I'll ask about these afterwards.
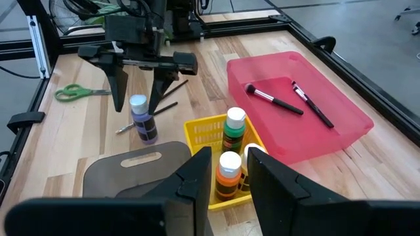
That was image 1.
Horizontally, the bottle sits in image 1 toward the left.
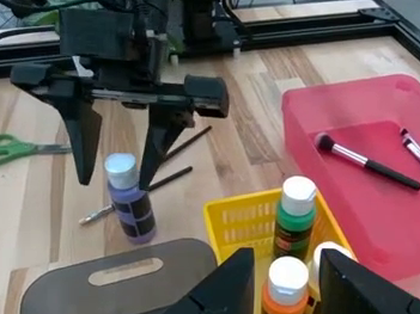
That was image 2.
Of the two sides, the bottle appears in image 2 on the left.
